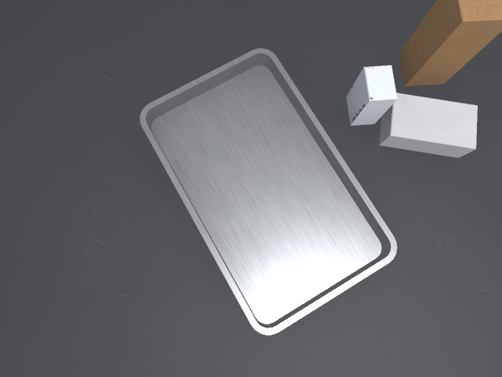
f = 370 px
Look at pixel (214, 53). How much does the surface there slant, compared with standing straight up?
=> 90 deg
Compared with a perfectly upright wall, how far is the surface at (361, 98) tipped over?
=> 0 deg
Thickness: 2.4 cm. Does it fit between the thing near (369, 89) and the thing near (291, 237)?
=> yes
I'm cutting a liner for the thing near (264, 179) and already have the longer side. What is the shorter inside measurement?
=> 13.4 cm
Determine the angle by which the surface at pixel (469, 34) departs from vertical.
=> 0 deg
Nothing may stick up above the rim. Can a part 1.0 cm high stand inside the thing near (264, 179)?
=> yes
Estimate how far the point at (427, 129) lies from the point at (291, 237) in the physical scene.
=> 16.1 cm
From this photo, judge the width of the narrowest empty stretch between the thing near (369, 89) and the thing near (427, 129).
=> 0.7 cm
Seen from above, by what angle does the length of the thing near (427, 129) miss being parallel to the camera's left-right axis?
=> 9 deg
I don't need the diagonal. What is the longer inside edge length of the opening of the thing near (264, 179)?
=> 22.3 cm
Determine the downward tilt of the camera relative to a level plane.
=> 78 deg
